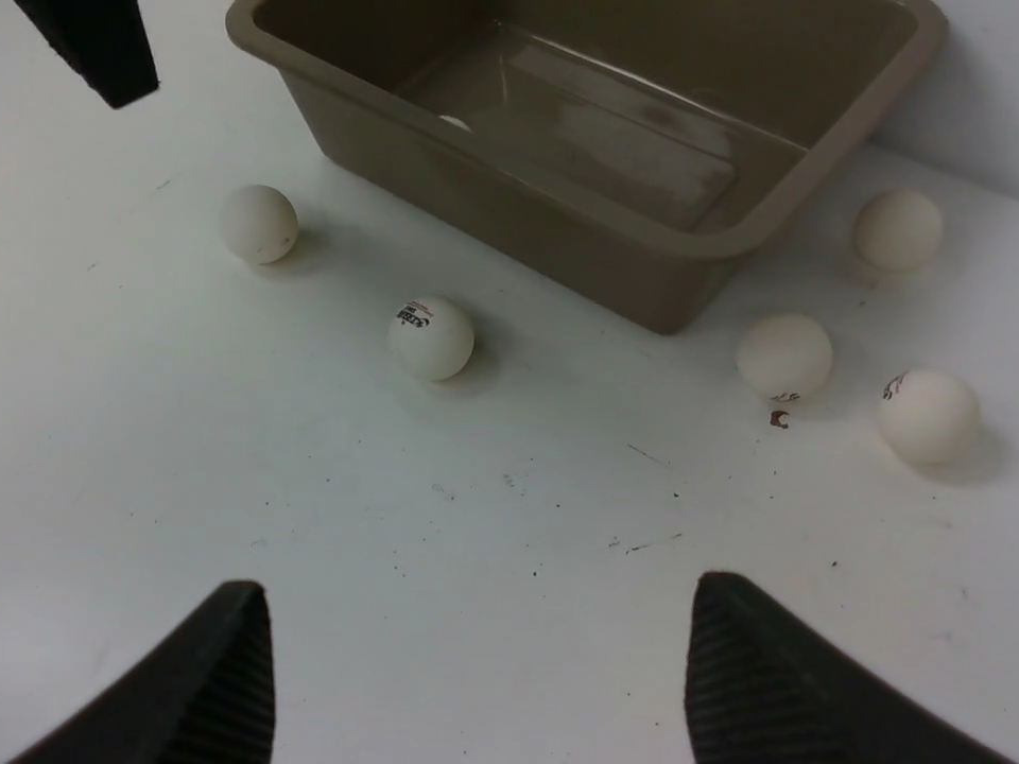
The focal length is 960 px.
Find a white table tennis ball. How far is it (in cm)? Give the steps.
Location: (429, 327)
Opposite edges: (402, 307), (462, 367)
Size in pixels = sqrt((462 - 402)**2 + (367 - 307)**2) = 85 px
Real size ~ 3.9 cm
Depth = focal length * real size / size in pixels = 960 * 3.9 / 85 = 44.0 cm
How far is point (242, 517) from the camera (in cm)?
42.2
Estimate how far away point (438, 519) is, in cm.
41.7
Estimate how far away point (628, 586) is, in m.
0.395
